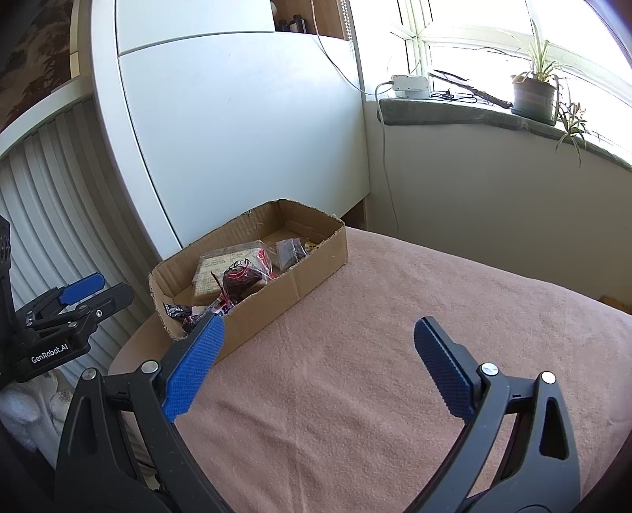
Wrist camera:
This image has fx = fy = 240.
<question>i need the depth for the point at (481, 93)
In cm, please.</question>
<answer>about 65.5 cm</answer>
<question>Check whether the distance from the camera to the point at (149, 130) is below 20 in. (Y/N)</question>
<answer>Y</answer>
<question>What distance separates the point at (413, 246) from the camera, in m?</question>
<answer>about 0.357 m</answer>
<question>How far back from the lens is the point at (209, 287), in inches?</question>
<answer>about 11.6 in</answer>
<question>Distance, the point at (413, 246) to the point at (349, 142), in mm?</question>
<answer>about 414 mm</answer>
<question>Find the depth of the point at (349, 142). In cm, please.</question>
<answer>about 63.9 cm</answer>
